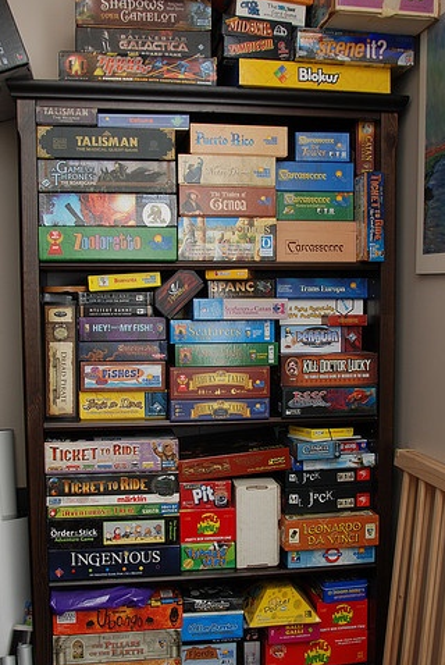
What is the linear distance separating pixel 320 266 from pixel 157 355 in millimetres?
511

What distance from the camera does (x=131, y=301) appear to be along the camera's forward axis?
204 centimetres

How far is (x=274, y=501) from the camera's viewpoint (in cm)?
207

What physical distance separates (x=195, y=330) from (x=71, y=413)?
0.40 metres

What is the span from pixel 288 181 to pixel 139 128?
16.6 inches

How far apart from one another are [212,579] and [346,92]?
139 centimetres

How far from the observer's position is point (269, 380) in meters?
2.08

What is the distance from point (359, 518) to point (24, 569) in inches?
38.5

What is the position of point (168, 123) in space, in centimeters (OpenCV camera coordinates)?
(-14, -55, 200)

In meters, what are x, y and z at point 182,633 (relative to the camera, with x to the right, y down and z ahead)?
(-0.11, 0.83, 2.05)

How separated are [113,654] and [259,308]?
3.37 ft

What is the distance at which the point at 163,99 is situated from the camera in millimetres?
1981

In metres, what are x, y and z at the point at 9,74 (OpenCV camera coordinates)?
(-0.53, -0.64, 1.90)

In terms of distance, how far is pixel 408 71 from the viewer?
2107mm

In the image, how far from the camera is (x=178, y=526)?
204 cm

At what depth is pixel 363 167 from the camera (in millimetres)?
2116

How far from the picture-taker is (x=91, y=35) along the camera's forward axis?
1960mm

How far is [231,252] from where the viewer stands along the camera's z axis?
204 cm
